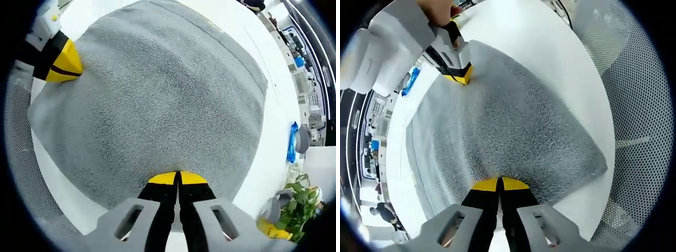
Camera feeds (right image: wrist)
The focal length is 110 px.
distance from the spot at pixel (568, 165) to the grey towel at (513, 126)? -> Roughly 7.2 cm.
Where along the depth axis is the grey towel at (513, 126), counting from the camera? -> Roughly 12.2 cm.
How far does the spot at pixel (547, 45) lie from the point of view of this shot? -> Roughly 14.2 cm.
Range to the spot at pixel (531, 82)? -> Roughly 12.9 cm.
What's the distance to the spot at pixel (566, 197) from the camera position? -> Roughly 8.4 cm.
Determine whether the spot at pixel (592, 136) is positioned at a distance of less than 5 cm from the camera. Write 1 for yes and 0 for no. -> 0
